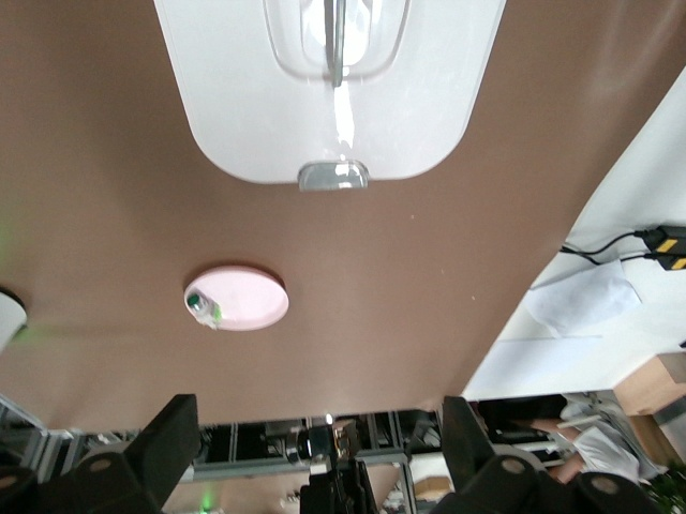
<question>Q: distance between the surface at (542,473) and the surface at (538,252) in centimetres?</question>
<answer>73.1cm</answer>
<question>I want to know how far the surface at (538,252) is from the camera. (in centimetres)</question>
<answer>76.5cm</answer>
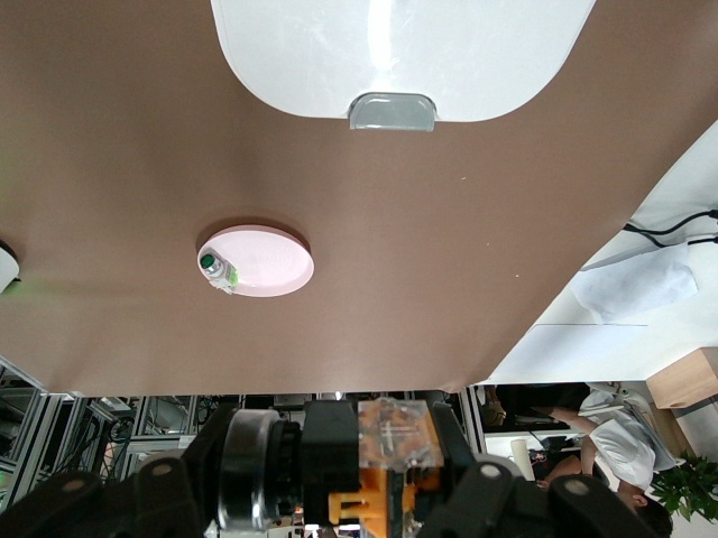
<question>Q: distance between the surface at (386,232) and the surface at (283,105) in centimetres?</question>
<answer>38.7cm</answer>
<question>I want to know how far the surface at (1,222) is from the camera. (in centimetres)</question>
<answer>61.2cm</answer>
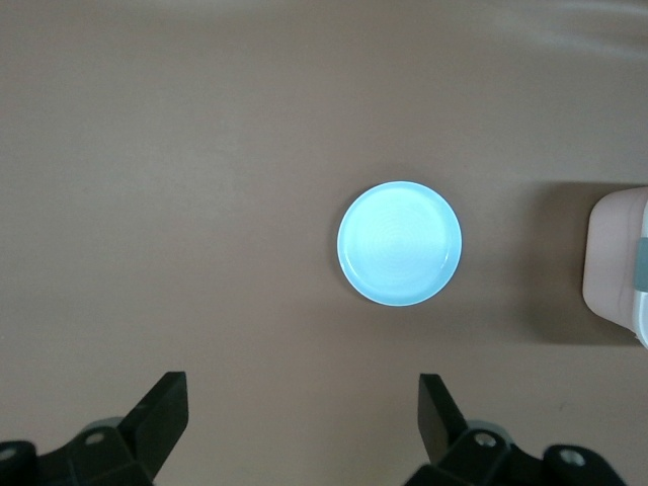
<question>Q: distance between the surface at (463,277) and the surface at (416,145) in centimetres?</question>
<answer>21.7cm</answer>
<question>I want to know how far the surface at (298,322) is from the camera. (in centimetres)</question>
<answer>60.5cm</answer>
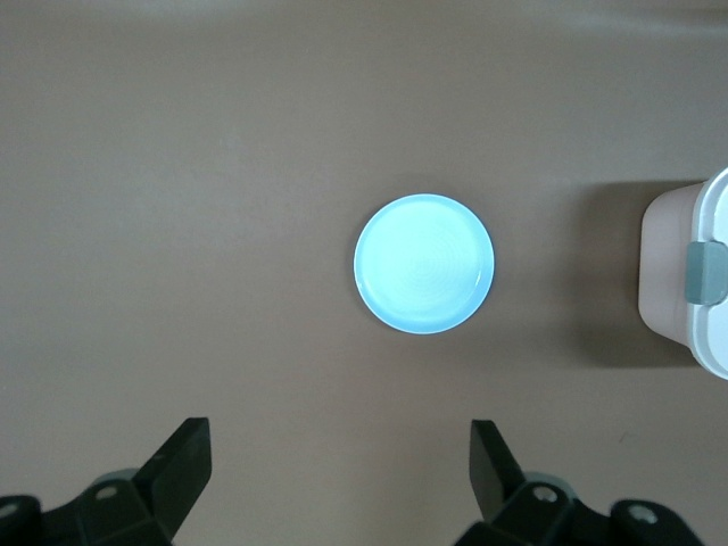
<question>Q: distance between the surface at (315,182) and the surface at (469,35) in centimetres?</question>
<answer>27.8cm</answer>
<question>I want to know how far the surface at (469,35) is from the camera. (in centimetres)</question>
<answer>57.4cm</answer>
